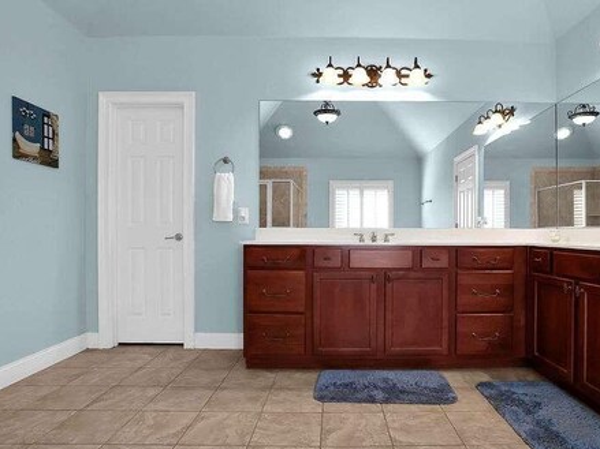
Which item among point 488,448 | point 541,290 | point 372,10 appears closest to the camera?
point 488,448

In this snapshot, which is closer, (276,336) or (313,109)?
(276,336)

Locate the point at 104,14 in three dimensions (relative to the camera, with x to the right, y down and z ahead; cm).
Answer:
(-144, -156, 358)

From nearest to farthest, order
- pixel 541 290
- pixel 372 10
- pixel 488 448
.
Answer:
pixel 488 448 < pixel 541 290 < pixel 372 10

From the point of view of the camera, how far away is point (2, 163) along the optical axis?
2.86 m

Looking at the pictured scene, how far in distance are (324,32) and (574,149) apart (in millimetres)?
2035

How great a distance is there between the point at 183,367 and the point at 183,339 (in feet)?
1.86

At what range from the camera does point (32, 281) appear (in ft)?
10.2

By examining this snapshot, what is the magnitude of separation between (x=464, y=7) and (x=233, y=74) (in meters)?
1.82

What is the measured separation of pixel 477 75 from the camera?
354 cm

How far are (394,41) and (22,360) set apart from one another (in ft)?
11.2

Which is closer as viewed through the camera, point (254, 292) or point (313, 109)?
point (254, 292)

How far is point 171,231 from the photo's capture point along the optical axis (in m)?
3.74

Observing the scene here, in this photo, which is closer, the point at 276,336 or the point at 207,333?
the point at 276,336

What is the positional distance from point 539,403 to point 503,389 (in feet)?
0.78

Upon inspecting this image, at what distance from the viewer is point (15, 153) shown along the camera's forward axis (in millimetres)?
2965

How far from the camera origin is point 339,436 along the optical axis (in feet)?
6.69

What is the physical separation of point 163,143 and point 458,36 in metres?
2.47

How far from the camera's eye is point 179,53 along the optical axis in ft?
12.2

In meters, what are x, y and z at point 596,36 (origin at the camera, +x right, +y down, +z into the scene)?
(2.05, -1.31, 3.02)

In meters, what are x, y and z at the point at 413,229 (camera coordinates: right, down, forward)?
(0.88, 0.04, 3.47)

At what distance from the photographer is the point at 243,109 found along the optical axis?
3.66m

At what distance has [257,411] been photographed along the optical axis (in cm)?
235
